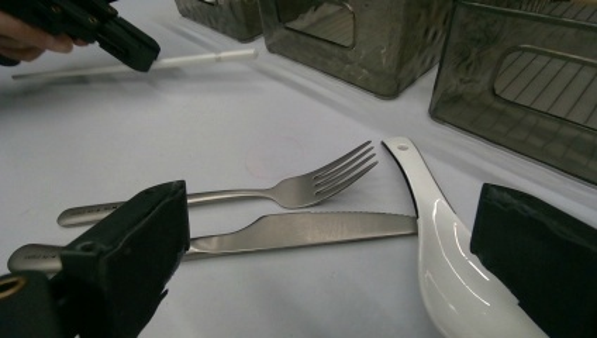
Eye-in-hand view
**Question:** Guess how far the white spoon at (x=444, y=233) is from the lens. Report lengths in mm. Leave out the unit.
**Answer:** 138

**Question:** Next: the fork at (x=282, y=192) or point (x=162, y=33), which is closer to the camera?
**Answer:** fork at (x=282, y=192)

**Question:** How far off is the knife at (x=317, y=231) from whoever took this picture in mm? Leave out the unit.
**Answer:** 157

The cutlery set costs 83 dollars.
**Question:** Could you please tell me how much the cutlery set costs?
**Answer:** 83 dollars

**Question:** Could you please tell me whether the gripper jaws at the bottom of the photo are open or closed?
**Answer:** Open

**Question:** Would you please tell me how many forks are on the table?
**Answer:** One fork

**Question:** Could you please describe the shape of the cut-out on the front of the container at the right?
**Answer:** It is an elongated opening with rounded corners.

